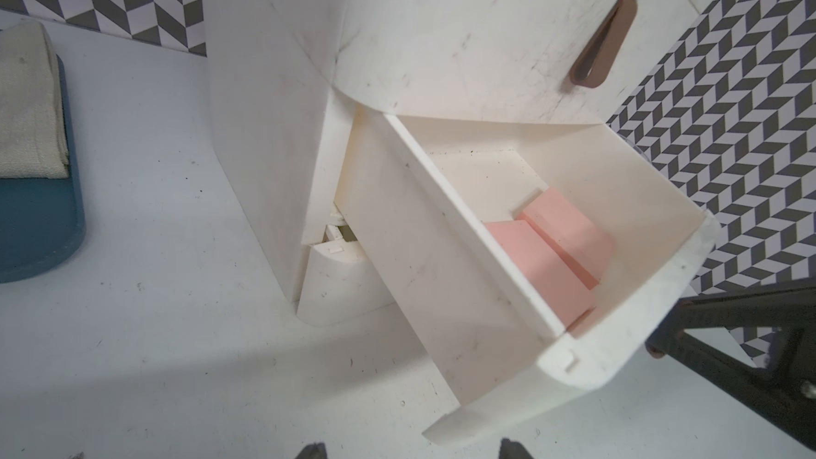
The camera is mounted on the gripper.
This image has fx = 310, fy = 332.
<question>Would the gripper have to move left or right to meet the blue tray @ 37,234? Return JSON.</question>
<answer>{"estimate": "left"}</answer>
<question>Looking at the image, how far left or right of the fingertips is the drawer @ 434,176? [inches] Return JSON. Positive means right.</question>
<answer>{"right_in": 0.5}</answer>
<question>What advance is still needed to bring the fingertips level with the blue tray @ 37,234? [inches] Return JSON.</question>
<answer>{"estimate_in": 4.6}</answer>
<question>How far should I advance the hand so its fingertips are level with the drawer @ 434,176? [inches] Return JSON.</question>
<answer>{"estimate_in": 1.9}</answer>
